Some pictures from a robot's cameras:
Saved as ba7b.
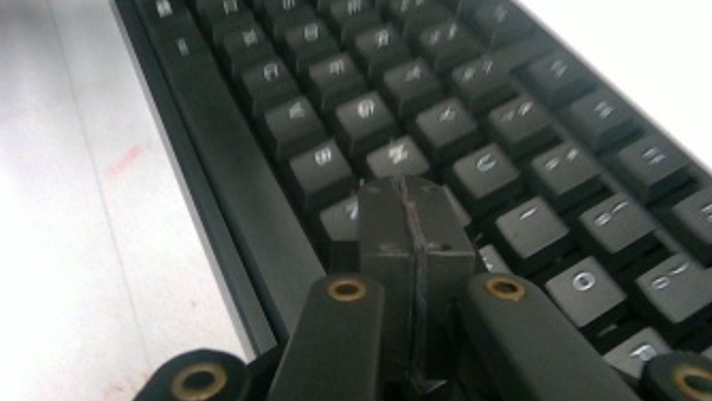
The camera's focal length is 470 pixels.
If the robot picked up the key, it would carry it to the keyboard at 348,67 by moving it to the left in the frame.
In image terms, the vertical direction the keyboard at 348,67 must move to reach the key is down.
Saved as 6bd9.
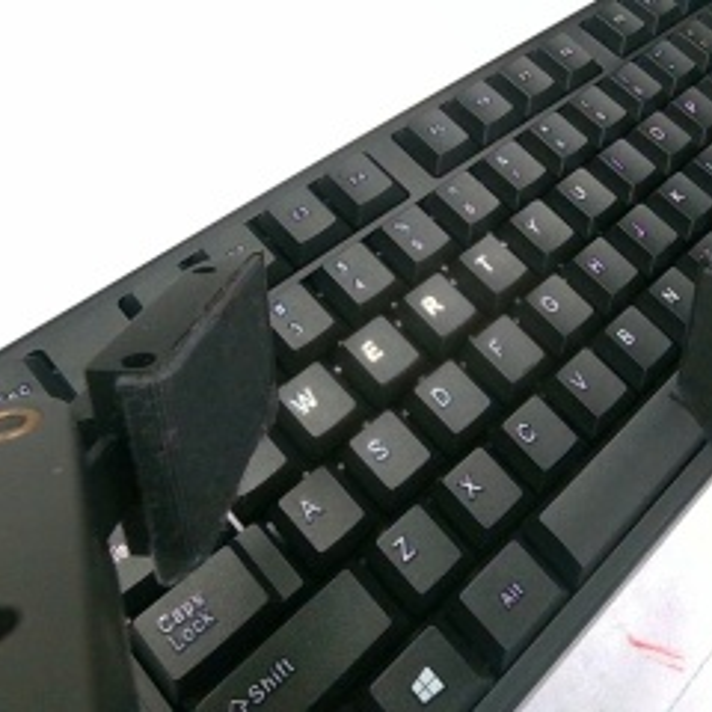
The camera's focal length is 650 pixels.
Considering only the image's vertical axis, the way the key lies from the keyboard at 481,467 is down.
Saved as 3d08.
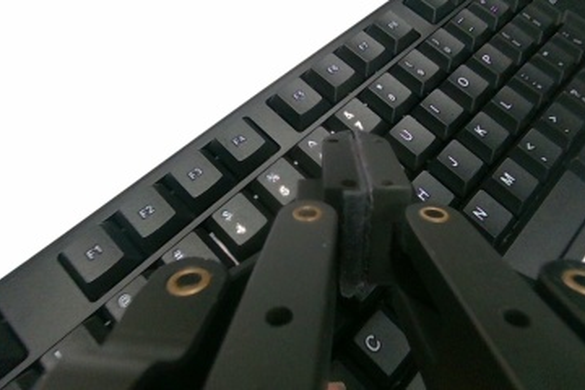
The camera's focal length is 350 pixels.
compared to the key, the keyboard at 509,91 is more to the right in this shot.
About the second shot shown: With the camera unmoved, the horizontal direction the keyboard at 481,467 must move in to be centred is left.
